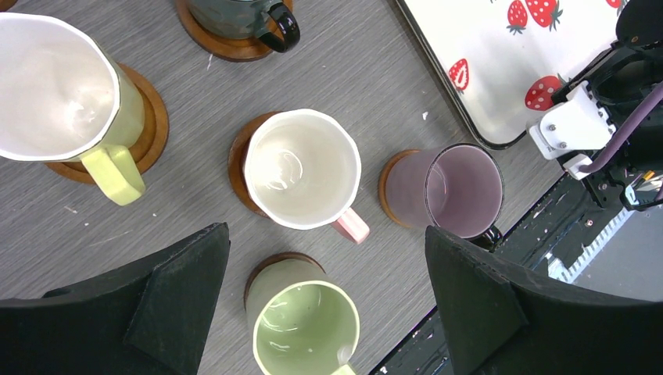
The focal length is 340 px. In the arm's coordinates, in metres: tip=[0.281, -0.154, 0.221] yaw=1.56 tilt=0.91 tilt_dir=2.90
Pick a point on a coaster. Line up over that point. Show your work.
Coaster: at (145, 151)
Where the gripper would land: (290, 215)
Offset right in the image ≈ -0.115 m
Offset up in the image ≈ 0.053 m
Image right, in the arm's axes = (cos(yaw), sin(yaw)) = (cos(1.56), sin(1.56)) = (0.011, 1.000)
Image up, in the arm's axes = (-sin(yaw), cos(yaw)) = (-1.000, 0.011)
Move = offset right × image right + offset up × image up = -0.115 × (0.011, 1.000) + 0.053 × (-1.000, 0.011) = (-0.054, -0.114) m
New position = tip + move = (0.281, -0.154) + (-0.054, -0.114) = (0.227, -0.268) m
Distance to move = √((-0.054)² + (-0.114)²) = 0.126 m
Lined up before moving (within 0.02 m)? 0.126 ≥ 0.02, so no
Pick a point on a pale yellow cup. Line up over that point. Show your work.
Pale yellow cup: at (72, 112)
Where the gripper would land: (290, 215)
Offset right in the image ≈ -0.169 m
Offset up in the image ≈ 0.083 m
Image right, in the arm's axes = (cos(yaw), sin(yaw)) = (cos(1.56), sin(1.56)) = (0.011, 1.000)
Image up, in the arm's axes = (-sin(yaw), cos(yaw)) = (-1.000, 0.011)
Move = offset right × image right + offset up × image up = -0.169 × (0.011, 1.000) + 0.083 × (-1.000, 0.011) = (-0.085, -0.168) m
New position = tip + move = (0.281, -0.154) + (-0.085, -0.168) = (0.196, -0.322) m
Distance to move = √((-0.085)² + (-0.168)²) = 0.188 m
Lined up before moving (within 0.02 m)? 0.188 ≥ 0.02, so no
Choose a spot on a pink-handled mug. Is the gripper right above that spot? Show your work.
Pink-handled mug: at (302, 163)
Where the gripper would land: (290, 215)
Offset right in the image ≈ 0.029 m
Offset up in the image ≈ 0.044 m
Image right, in the arm's axes = (cos(yaw), sin(yaw)) = (cos(1.56), sin(1.56)) = (0.011, 1.000)
Image up, in the arm's axes = (-sin(yaw), cos(yaw)) = (-1.000, 0.011)
Move = offset right × image right + offset up × image up = 0.029 × (0.011, 1.000) + 0.044 × (-1.000, 0.011) = (-0.044, 0.029) m
New position = tip + move = (0.281, -0.154) + (-0.044, 0.029) = (0.237, -0.125) m
Distance to move = √((-0.044)² + 0.029²) = 0.053 m
Lined up (within 0.02 m)? 0.053 ≥ 0.02, so no
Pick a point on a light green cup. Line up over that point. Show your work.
Light green cup: at (302, 316)
Where the gripper would land: (290, 215)
Offset right in the image ≈ 0.032 m
Offset up in the image ≈ -0.114 m
Image right, in the arm's axes = (cos(yaw), sin(yaw)) = (cos(1.56), sin(1.56)) = (0.011, 1.000)
Image up, in the arm's axes = (-sin(yaw), cos(yaw)) = (-1.000, 0.011)
Move = offset right × image right + offset up × image up = 0.032 × (0.011, 1.000) + (-0.114) × (-1.000, 0.011) = (0.114, 0.031) m
New position = tip + move = (0.281, -0.154) + (0.114, 0.031) = (0.395, -0.123) m
Distance to move = √(0.114² + 0.031²) = 0.118 m
Lined up before moving (within 0.02 m)? 0.118 ≥ 0.02, so no
